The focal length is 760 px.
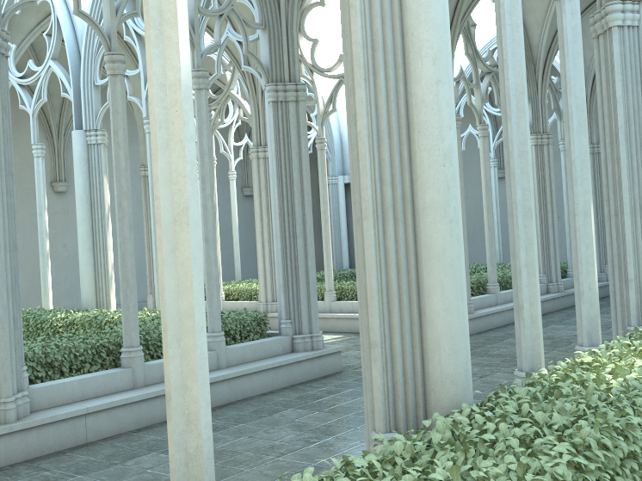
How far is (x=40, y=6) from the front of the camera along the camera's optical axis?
15.7 m

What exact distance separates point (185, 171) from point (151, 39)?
1.72 feet

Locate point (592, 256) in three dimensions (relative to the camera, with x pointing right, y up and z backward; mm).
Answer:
(2322, -140, -6569)

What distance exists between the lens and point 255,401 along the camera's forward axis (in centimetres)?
905

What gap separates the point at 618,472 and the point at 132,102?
17284 millimetres

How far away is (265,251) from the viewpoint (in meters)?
17.0

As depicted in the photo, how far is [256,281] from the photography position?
2102cm

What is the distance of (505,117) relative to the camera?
562cm

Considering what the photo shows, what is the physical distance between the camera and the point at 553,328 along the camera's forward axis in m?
14.2

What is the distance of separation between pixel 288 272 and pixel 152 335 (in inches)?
87.2

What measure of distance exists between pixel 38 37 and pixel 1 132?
46.5 ft

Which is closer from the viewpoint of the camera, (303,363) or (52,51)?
(303,363)

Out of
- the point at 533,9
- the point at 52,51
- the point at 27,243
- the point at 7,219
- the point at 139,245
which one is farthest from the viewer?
the point at 139,245

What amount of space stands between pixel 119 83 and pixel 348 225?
1830cm

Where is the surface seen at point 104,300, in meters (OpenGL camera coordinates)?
(-3.80, -1.06, -13.36)

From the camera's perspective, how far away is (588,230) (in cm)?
657

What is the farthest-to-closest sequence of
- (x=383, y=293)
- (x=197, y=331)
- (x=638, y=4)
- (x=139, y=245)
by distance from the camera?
1. (x=139, y=245)
2. (x=638, y=4)
3. (x=383, y=293)
4. (x=197, y=331)

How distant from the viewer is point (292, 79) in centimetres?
1063

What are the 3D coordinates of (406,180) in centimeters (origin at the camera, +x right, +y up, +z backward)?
(46, 32, -408)

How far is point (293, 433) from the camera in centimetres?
741

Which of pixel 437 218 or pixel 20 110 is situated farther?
pixel 20 110

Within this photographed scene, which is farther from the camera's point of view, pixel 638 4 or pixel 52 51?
pixel 52 51

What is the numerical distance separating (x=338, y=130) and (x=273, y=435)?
20.1m
